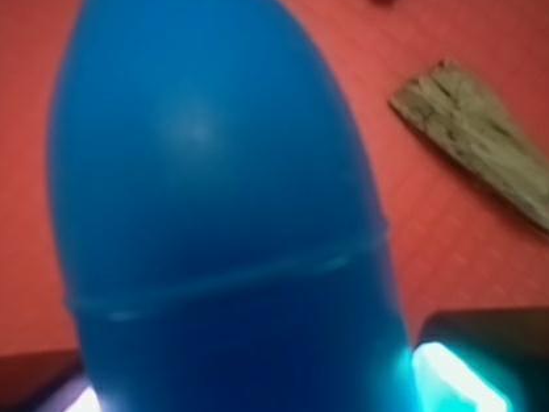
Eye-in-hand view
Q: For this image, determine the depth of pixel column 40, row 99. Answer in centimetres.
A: roughly 13.3 centimetres
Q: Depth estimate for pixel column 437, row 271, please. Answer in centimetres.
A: roughly 13.7 centimetres
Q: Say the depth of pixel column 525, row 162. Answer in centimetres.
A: roughly 12.7 centimetres
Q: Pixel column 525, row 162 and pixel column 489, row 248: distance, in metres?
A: roughly 0.029 metres
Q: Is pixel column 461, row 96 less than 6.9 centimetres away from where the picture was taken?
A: no
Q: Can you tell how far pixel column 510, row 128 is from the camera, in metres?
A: roughly 0.127 metres
